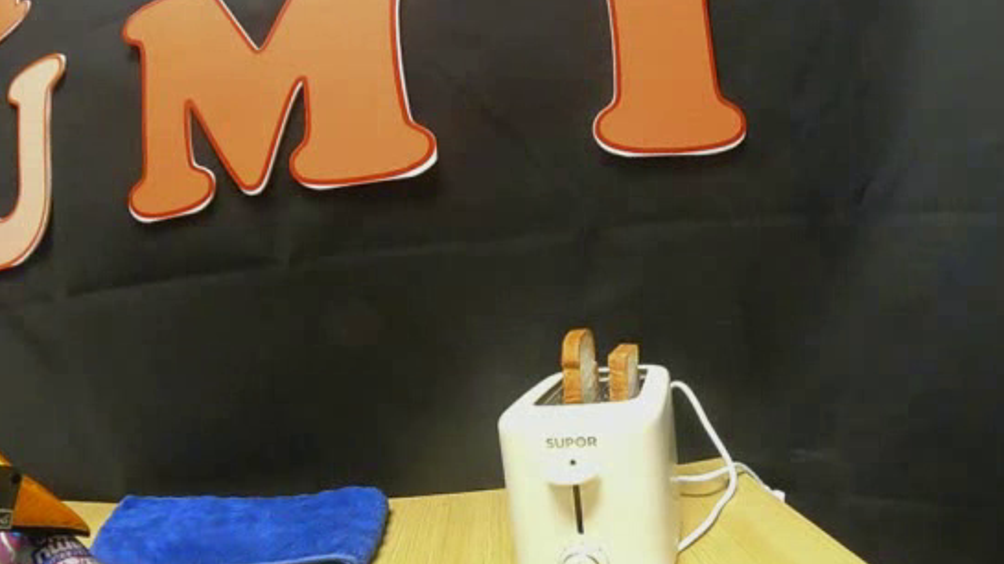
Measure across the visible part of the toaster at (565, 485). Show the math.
True size ≈ 11.8 cm
Edge pixels: (506, 492), (672, 475)
Apparent size = √((672 - 506)² + (492 - 475)²) = 167 px
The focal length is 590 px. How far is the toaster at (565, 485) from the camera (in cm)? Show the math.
Distance from the camera = focal length × true size / apparent size = 590 × 11.8 / 167 = 41.7 cm
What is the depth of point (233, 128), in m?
0.525
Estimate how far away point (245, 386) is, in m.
0.596
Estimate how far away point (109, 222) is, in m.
0.539
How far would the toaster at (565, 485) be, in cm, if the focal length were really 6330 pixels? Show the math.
Distance from the camera = focal length × true size / apparent size = 6330 × 11.8 / 167 = 447.3 cm
